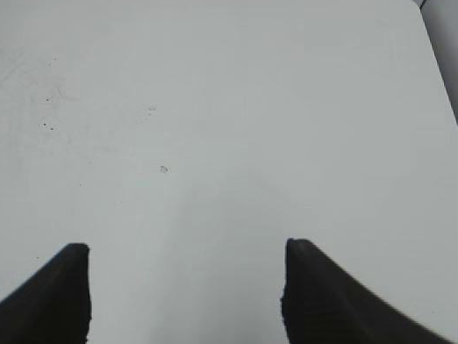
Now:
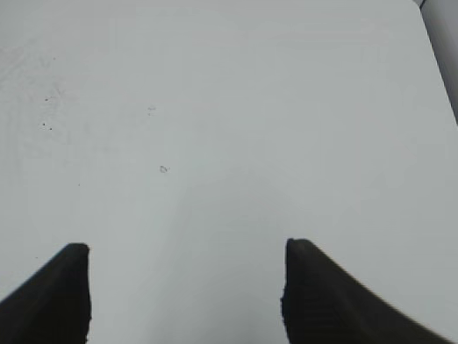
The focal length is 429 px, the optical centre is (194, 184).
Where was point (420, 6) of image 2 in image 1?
[420, 6]
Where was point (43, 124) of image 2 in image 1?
[44, 124]
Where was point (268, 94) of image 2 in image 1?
[268, 94]
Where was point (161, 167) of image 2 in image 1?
[161, 167]
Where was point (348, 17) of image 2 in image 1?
[349, 17]
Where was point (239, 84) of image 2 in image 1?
[239, 84]
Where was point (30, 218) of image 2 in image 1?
[31, 218]
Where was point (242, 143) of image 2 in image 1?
[242, 143]
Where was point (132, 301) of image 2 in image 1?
[132, 301]
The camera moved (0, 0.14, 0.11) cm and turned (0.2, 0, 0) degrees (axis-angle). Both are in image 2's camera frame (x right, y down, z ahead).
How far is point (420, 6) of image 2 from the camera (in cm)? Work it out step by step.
Match in image 1: (420, 6)
Lens distortion: small
Corrected for the turn = (420, 6) rotated by (-0.2, 0, 0) degrees = (420, 8)
Disparity in y = 8 - 6 = 2 px, too small to triangulate
Depth: about 65.9 cm
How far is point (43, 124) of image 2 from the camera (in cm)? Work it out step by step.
Match in image 1: (44, 124)
Lens distortion: small
Corrected for the turn = (44, 124) rotated by (-0.2, 0, 0) degrees = (44, 126)
Disparity in y = 126 - 124 = 2 px, too small to triangulate
Depth: about 43.3 cm
